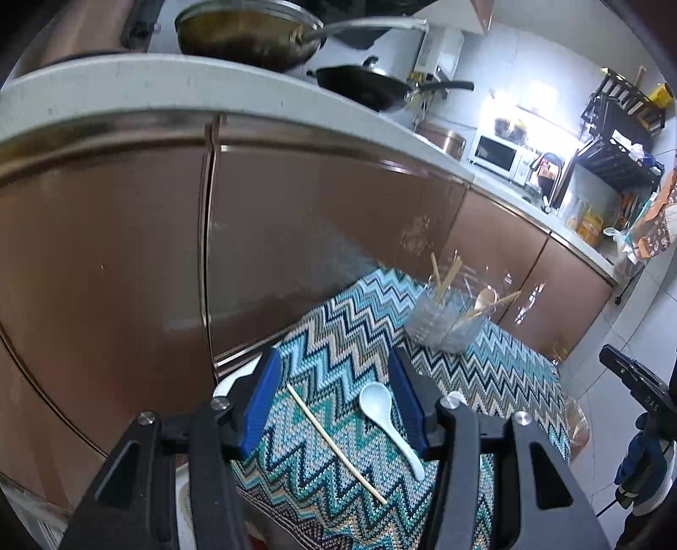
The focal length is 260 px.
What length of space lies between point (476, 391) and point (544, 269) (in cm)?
91.8

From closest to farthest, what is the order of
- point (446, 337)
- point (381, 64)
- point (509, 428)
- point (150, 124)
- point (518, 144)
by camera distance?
point (509, 428) → point (150, 124) → point (446, 337) → point (381, 64) → point (518, 144)

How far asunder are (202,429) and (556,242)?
131.0 centimetres

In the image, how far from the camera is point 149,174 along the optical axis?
160 mm

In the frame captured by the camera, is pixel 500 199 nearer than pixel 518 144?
Yes

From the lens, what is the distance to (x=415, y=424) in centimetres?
7.6

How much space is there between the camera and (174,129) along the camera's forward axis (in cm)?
15.3

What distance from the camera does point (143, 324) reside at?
0.227 meters

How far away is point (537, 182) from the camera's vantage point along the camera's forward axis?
1.155 metres

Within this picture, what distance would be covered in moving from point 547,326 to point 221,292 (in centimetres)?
136.4

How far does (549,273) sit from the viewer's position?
2.937ft

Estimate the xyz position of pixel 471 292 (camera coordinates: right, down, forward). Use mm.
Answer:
(250, 14, 431)

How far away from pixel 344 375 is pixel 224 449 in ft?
1.025

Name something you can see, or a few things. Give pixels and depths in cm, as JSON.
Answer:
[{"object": "chopstick", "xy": [331, 443], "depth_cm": 26.4}, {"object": "white spoon", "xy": [376, 403], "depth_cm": 31.3}, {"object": "zigzag-patterned cloth", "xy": [339, 339], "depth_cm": 41.9}]

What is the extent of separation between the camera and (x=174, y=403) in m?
0.327

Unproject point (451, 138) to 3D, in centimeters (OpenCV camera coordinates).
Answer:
(68.7, -85.9, 124.3)

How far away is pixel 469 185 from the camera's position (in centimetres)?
103.5

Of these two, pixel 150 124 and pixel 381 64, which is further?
pixel 381 64
